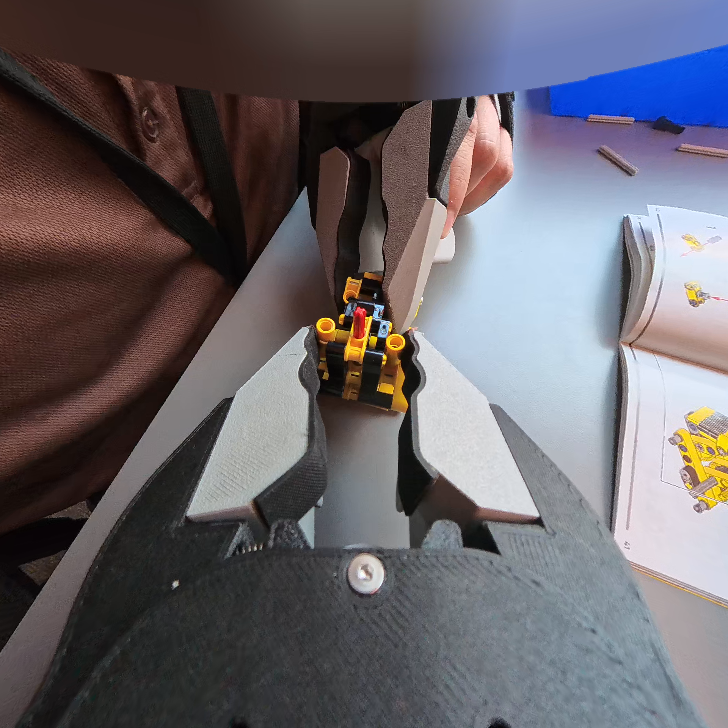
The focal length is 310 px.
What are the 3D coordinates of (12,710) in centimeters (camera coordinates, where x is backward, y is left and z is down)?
(-12.1, 14.0, 13.8)

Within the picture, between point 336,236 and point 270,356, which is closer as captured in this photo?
point 336,236

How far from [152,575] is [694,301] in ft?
0.86

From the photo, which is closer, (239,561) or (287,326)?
(239,561)

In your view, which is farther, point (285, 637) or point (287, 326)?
point (287, 326)

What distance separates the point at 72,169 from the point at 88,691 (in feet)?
0.61

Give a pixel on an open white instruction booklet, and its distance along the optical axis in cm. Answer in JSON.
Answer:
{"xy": [669, 394], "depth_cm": 16.4}

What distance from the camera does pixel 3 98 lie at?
11.2 centimetres

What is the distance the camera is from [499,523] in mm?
62

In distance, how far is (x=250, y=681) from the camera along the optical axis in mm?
39

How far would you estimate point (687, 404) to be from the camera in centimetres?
16.1

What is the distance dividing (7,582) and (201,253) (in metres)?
0.23

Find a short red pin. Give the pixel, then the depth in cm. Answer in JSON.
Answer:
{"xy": [358, 317], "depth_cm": 12.7}

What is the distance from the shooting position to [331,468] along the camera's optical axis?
0.523 ft

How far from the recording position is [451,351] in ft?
0.61

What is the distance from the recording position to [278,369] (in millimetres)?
106

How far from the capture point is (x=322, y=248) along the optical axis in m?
0.17

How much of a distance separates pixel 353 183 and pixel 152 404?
0.19m

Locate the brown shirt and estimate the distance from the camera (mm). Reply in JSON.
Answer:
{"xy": [98, 275], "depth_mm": 152}

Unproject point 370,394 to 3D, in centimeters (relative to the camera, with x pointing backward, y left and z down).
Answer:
(-14.6, -0.3, 1.5)
